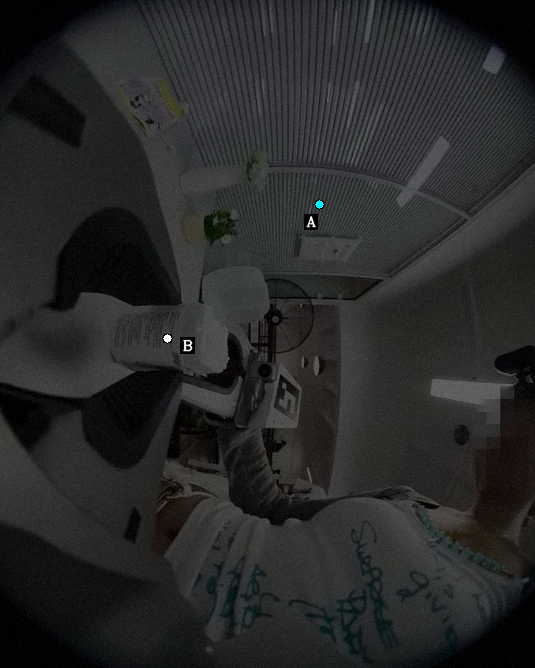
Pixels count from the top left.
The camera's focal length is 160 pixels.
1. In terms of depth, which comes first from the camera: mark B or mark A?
mark B
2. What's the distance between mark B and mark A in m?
approx. 1.18 meters
